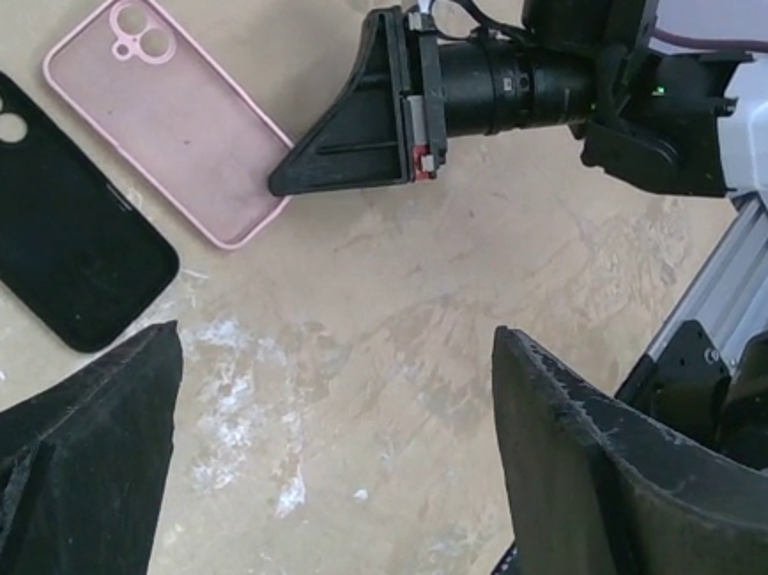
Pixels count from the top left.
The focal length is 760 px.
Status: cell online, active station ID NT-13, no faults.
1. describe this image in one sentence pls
A wrist-camera view looks down at a pink and a black phone case on a scuffed beige surface, with a black robot gripper at the pink one.
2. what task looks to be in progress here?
Looks like a robot arm is handling or moving phone cases on the surface.
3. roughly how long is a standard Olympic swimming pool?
An Olympic swimming pool is 50 metres long.
4. Would the hand remain short of the pink case seen at column 161, row 122 following a 160 mm forward move along its axis? (yes/no)
Yes.
5. Estimate the left/right move needed to align the gripper with the pink case seen at column 161, row 122. (Unit: mm)
Left by 118 mm.
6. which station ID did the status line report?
The status line reported station NT-13.
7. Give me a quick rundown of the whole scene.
Two phone cases, one pink and one black, lie on a worn beige surface at the upper left. A black robot gripper reaches in from the right with its tip over the pink case. Two dark fingers of the camera's own gripper show at the bottom, and there's a metal rail at the right edge.
